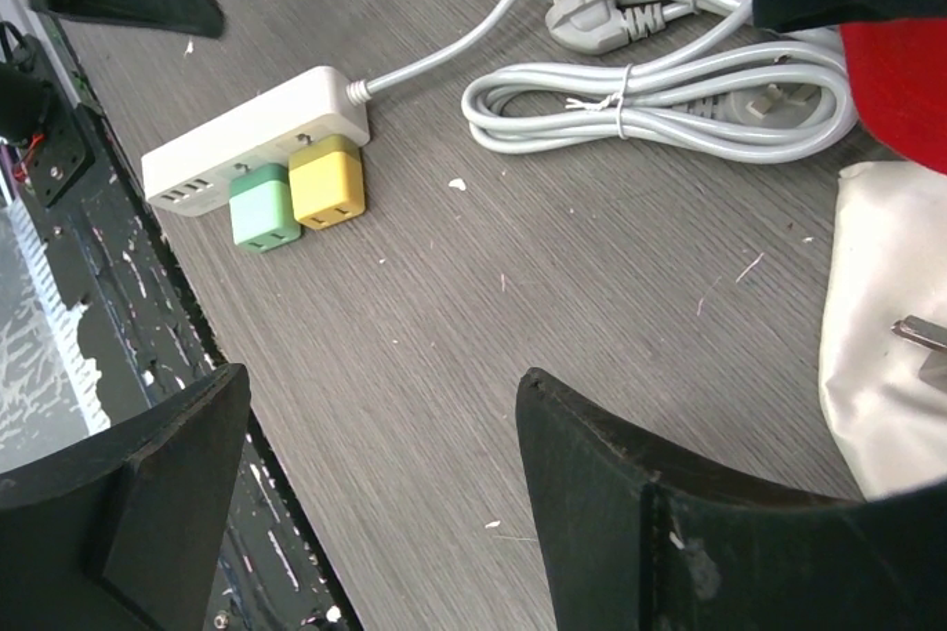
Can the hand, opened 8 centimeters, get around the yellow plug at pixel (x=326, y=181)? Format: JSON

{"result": true}

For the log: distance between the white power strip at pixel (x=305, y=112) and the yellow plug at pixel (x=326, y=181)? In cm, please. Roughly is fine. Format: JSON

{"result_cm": 4}

